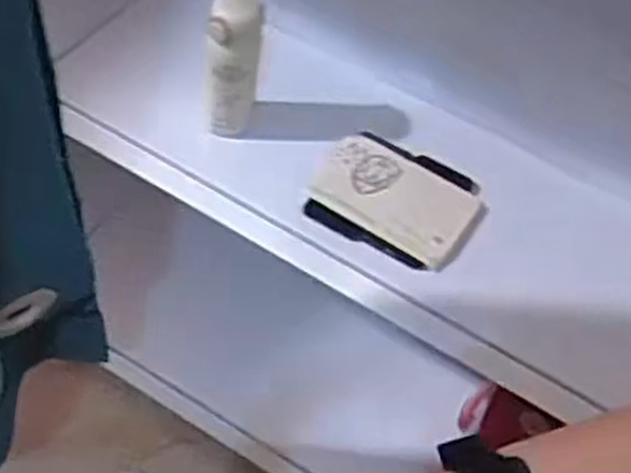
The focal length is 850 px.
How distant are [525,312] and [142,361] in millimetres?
607

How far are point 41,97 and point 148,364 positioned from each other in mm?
771

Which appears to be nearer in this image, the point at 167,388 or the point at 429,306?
the point at 429,306

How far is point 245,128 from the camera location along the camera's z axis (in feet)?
3.562

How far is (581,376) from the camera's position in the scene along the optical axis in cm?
104.4

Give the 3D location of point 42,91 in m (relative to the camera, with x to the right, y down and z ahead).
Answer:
(-0.203, -0.108, 0.617)

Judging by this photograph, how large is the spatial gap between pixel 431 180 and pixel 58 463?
793mm

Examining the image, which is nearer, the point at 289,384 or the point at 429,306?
the point at 429,306

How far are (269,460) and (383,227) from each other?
494 millimetres

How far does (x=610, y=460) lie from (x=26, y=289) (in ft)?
1.809

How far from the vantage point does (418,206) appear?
1.024 m

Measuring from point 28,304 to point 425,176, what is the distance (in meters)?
0.500

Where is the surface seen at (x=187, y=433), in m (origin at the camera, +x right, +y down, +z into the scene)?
(-0.209, 0.322, 1.390)

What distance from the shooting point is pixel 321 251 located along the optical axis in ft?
3.186

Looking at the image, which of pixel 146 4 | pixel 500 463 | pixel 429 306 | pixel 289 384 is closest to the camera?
pixel 500 463

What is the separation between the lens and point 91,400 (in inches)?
55.32

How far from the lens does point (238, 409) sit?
138.8 centimetres

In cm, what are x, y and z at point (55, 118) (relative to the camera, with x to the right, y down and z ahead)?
(-20.2, -9.1, 64.5)

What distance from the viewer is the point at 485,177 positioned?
1.060m

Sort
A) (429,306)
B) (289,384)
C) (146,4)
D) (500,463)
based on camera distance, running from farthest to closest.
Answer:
1. (289,384)
2. (146,4)
3. (429,306)
4. (500,463)

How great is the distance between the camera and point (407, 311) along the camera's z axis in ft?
3.167

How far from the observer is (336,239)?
3.214ft

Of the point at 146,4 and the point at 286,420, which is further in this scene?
the point at 286,420
